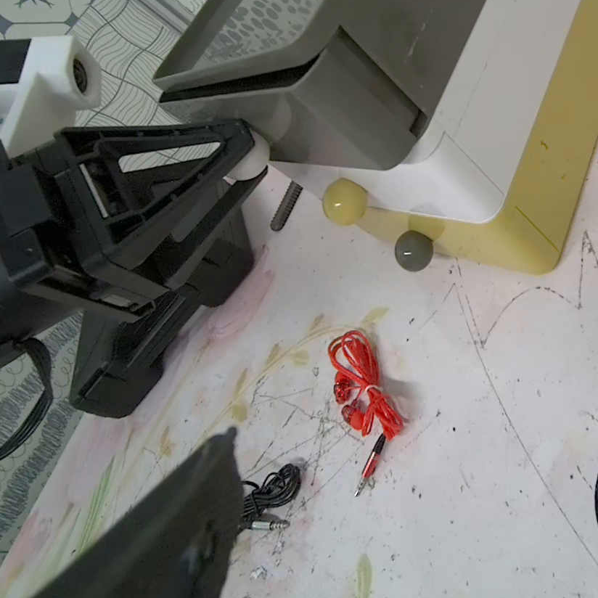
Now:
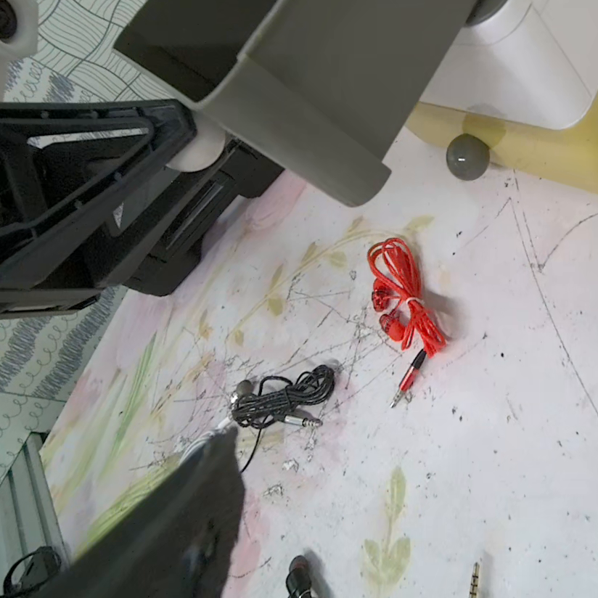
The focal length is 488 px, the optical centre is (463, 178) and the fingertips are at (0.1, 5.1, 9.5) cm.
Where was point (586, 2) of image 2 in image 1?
[490, 124]
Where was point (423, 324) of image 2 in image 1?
[382, 409]
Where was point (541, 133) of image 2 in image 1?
[470, 227]
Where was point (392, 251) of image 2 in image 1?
[352, 343]
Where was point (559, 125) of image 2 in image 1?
[481, 220]
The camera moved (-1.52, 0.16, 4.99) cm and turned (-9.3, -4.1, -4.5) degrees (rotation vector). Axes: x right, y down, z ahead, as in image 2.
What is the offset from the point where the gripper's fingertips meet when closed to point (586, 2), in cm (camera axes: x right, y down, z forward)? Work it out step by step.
Match in image 1: (490, 124)
Lens distortion: small
Without the rotation = (490, 124) rotated by (9.3, 4.1, 4.5) degrees = (534, 45)
Disparity in x = 534 - 586 = -52 px
Pixels from centre = 534 - 463 = 71 px
Depth = (focal length · move right - pixels from centre · move ahead) / disparity = (488 · (-1.52) - 71 · 4.99) / (-52) = (-741.76 - 354.29) / (-52) = -1096.05 / (-52) = 21.1 cm
Right of the camera ≈ 5.3 cm
Down from the camera ≈ -7.1 cm
Offset = (right, down, depth) - fingertips = (5.3, -7.1, 21.1) - (0.1, 5.1, 9.5) = (5.2, -12.2, 11.6) cm
Would closing now pinch that exact spot? no
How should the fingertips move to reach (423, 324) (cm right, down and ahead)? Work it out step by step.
Match in image 1: (382, 409)
Lens distortion: small
Without the rotation = (382, 409) rotated by (9.3, 4.1, 4.5) degrees = (408, 311)
Disparity in x = 408 - 423 = -15 px
Pixels from centre = 408 - 463 = -55 px
Depth = (focal length · move right - pixels from centre · move ahead) / disparity = (488 · (-1.52) - (-55) · 4.99) / (-15) = (-741.76 - (-274.45)) / (-15) = -467.31 / (-15) = 31.2 cm
Right of the camera ≈ -2.6 cm
Down from the camera ≈ 8.7 cm
Offset = (right, down, depth) - fingertips = (-2.6, 8.7, 31.2) - (0.1, 5.1, 9.5) = (-2.7, 3.6, 21.7) cm
Would closing now pinch that exact spot? no
